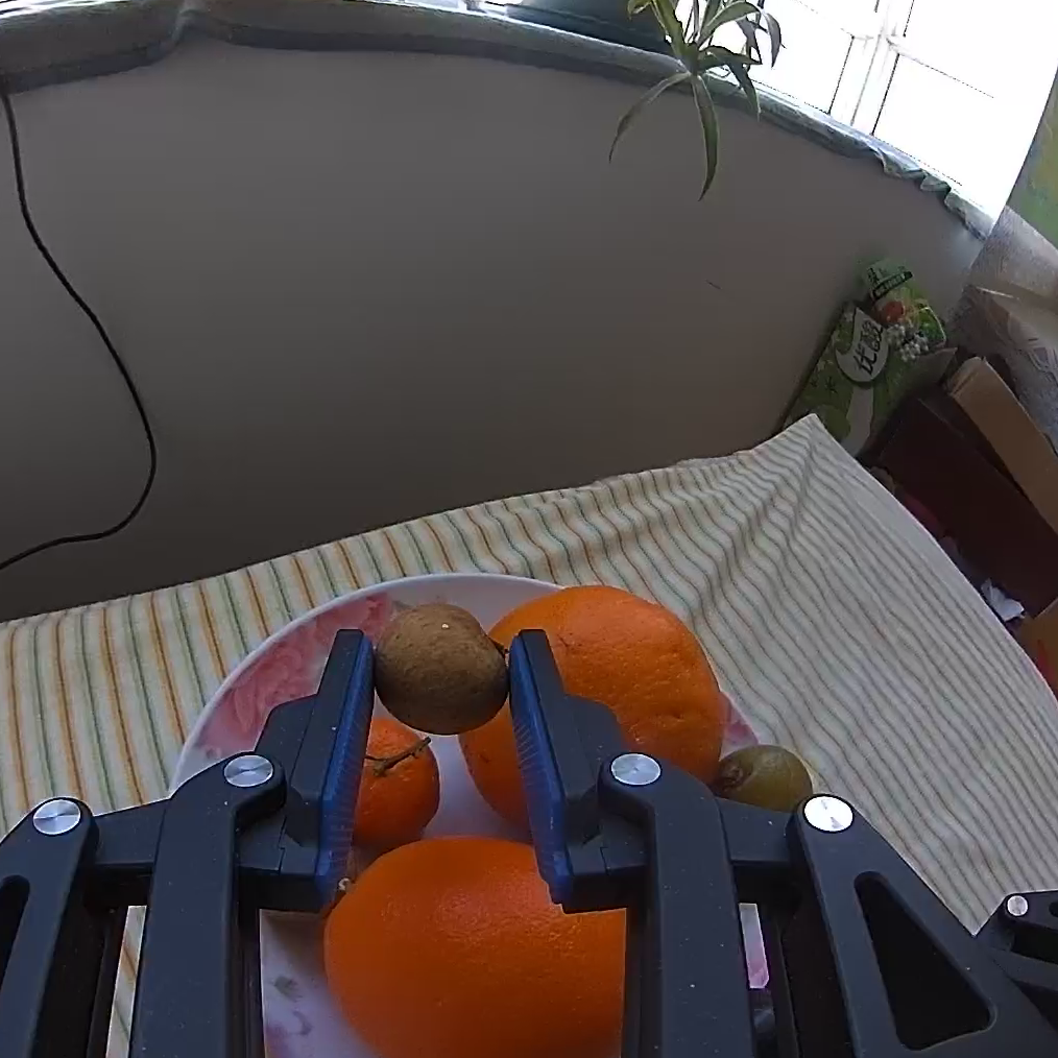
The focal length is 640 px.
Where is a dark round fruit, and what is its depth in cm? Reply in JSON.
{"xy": [439, 673], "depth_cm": 11.3}
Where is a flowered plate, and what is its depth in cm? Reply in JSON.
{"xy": [294, 984], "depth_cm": 11.8}
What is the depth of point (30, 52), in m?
0.201
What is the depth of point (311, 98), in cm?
28.7
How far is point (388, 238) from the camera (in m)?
0.368
